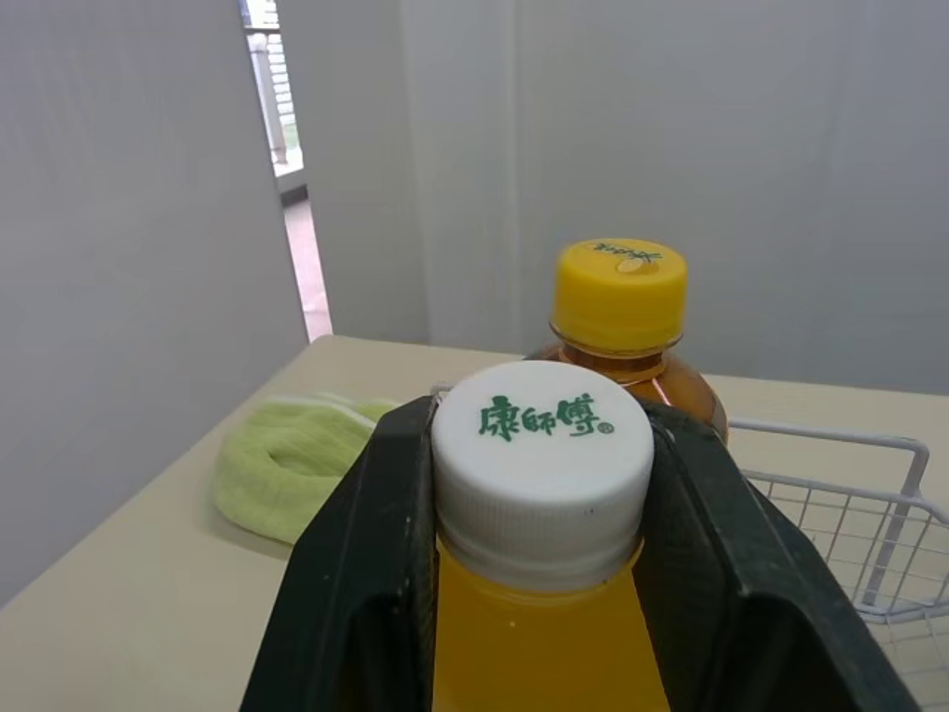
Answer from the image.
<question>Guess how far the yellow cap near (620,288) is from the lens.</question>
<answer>9.6 centimetres</answer>
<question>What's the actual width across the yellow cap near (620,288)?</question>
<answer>2.2 centimetres</answer>
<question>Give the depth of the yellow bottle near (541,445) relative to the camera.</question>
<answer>7.8 centimetres</answer>
